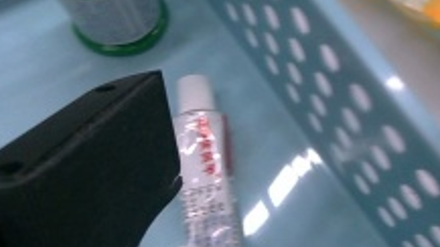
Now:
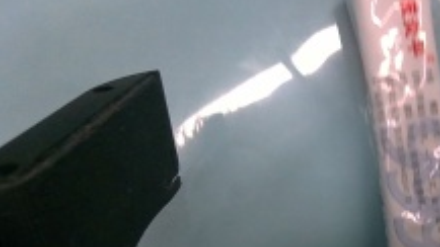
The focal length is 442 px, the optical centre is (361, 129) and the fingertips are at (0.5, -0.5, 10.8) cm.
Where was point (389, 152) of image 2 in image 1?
[191, 238]
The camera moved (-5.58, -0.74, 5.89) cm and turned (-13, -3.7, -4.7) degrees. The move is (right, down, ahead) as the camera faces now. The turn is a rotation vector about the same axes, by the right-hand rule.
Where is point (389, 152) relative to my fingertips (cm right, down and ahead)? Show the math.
In image 1: (191, 238)
Lens distortion: small
With the camera's turn undone = (191, 238) rotated by (13, 3.7, 4.7) degrees = (223, 122)
Shift in x = 223 − 389 = -166 px
Pixels from centre = 223 − 361 = -138 px
Depth = (focal length × move right − pixels from centre × move ahead) ÷ shift = (442 × (-5.58) − (-138) × 5.89) ÷ (-166) = (-2466.36 − (-812.82)) ÷ (-166) = -1653.54 ÷ (-166) = 10.0 cm
Right of the camera = (x − centre x) × depth ÷ focal length = (389 − 361) × 10.0 ÷ 442 = 0.6 cm
Down from the camera = (y − centre y) × depth ÷ focal length = (152 − 129) × 10.0 ÷ 442 = 0.5 cm
Offset = (right, down, depth) − fingertips = (0.6, 0.5, 10.0) − (0.5, -0.5, 10.8) = (0.1, 1.0, -0.8) cm
Would the fingertips close on that exact spot? yes
